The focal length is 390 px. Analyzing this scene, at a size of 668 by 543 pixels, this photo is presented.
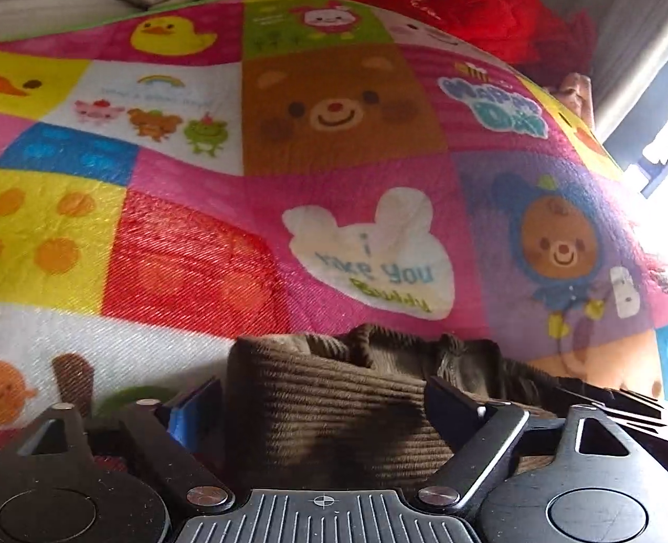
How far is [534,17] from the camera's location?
60.0cm

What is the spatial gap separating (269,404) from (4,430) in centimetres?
10.0

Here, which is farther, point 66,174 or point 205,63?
point 205,63

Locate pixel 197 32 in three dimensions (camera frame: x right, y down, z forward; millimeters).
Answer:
(-191, -342, 461)

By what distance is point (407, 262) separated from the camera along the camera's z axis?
0.322 metres

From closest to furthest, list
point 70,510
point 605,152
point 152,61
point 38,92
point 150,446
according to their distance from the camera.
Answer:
1. point 70,510
2. point 150,446
3. point 38,92
4. point 152,61
5. point 605,152

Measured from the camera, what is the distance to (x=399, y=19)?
20.07 inches

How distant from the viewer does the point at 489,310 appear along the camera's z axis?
12.19 inches

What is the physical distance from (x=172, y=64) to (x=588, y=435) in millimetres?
517

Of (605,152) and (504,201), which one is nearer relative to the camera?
(504,201)

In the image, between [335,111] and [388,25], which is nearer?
[335,111]

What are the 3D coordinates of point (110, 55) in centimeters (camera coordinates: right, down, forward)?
(-27.6, -27.5, 38.0)

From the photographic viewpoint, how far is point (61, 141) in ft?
0.723

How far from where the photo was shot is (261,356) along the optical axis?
131mm

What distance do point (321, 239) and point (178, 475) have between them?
259 mm

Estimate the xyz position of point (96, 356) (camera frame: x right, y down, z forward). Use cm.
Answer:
(-9.4, 3.3, 13.3)

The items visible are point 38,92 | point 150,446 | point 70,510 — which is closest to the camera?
point 70,510

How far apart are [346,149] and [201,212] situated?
0.169m

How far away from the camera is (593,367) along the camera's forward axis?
0.284 meters

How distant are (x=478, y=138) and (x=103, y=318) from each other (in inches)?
14.02

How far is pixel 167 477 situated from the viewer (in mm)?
63

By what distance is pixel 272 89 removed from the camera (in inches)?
15.66

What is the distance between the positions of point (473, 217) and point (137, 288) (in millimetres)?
275
